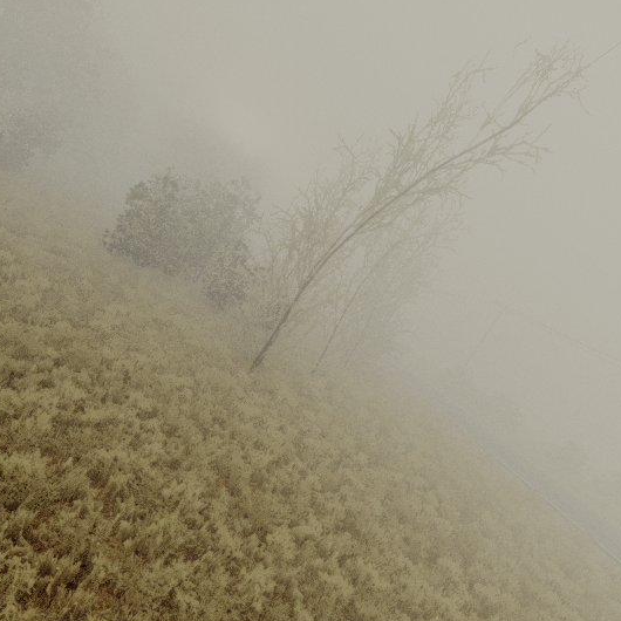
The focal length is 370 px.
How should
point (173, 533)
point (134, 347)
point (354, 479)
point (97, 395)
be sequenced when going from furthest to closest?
point (134, 347) > point (354, 479) > point (97, 395) > point (173, 533)

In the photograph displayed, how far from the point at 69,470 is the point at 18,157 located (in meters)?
28.4

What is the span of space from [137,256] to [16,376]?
514 inches

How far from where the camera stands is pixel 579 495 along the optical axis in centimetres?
2614

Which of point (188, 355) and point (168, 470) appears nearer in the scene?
point (168, 470)

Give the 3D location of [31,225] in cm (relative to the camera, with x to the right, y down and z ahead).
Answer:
(-1205, -361, 1632)

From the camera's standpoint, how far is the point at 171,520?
5191 mm

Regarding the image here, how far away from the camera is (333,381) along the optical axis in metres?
18.9

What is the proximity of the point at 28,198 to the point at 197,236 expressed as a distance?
9226 mm

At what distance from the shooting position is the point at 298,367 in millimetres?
17429

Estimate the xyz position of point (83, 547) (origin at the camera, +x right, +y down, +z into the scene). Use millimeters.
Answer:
(-2837, 2975, 4500)

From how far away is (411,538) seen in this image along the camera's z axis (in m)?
8.44

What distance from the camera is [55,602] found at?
3911mm

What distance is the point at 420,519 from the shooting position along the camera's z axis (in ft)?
31.2

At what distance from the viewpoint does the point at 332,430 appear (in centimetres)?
1231

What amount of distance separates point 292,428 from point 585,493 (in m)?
27.8

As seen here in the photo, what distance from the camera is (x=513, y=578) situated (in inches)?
346

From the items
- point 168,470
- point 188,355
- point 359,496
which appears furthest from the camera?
point 188,355

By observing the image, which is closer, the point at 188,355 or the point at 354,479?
the point at 354,479

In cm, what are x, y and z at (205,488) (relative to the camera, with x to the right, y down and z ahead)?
(-204, 346, 706)

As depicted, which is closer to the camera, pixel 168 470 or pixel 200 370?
pixel 168 470
